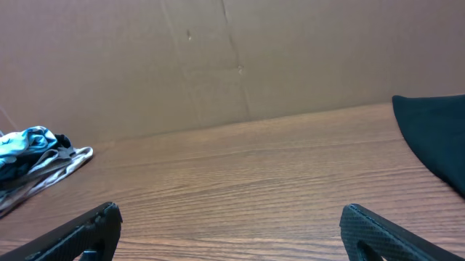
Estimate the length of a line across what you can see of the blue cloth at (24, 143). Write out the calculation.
True size ≈ 5.5 cm
Endpoints: (21, 132), (28, 155)
Size in pixels = √((28 − 21)² + (155 − 132)²) = 24 px
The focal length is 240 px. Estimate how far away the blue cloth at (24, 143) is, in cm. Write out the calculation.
Distance = focal length × true size / size in pixels = 240 × 5.5 / 24 = 55.0 cm
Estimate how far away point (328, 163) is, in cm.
40.7
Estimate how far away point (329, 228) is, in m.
0.293
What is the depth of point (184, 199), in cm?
41.4
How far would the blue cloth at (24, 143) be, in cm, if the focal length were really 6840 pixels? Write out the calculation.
Distance = focal length × true size / size in pixels = 6840 × 5.5 / 24 = 1567.5 cm
